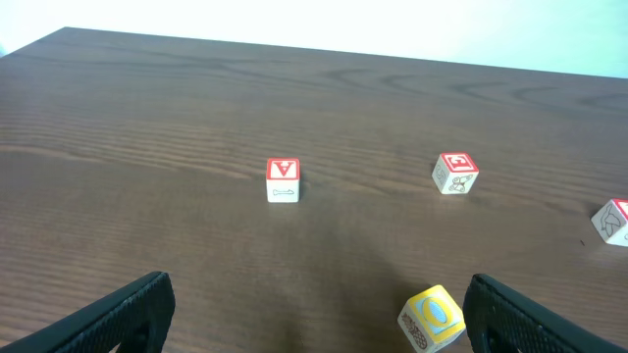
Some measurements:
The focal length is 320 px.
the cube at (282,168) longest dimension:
4.2 cm
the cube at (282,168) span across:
2.9 cm
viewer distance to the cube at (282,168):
29.8 cm
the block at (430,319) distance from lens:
20.2 cm
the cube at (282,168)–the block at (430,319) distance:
17.3 cm
